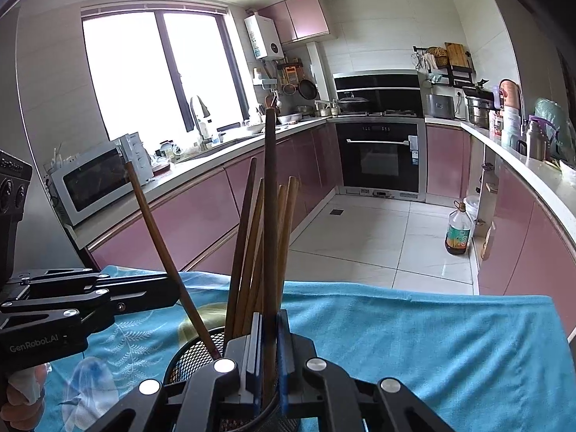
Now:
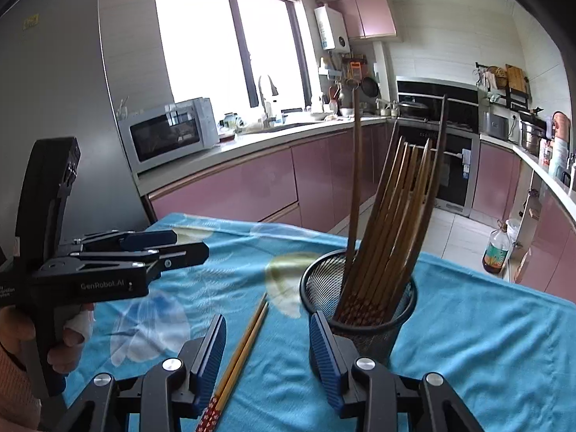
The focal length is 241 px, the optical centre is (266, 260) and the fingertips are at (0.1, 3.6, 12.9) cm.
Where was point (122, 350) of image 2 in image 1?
[71, 419]
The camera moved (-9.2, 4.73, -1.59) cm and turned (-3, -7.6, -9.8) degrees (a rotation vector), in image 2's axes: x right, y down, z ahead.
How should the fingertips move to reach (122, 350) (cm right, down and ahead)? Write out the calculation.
Match in image 1: (71, 419)
Lens distortion: too large to triangulate
Estimated depth ≈ 26.4 cm
Right of the camera ≈ -19.3 cm
Down from the camera ≈ 12.0 cm
From the fingertips = (right, down, depth) − fingertips = (-19.3, 12.0, 26.4) − (0.1, 3.6, 12.9) = (-19.4, 8.4, 13.5) cm
Between the fingers? no
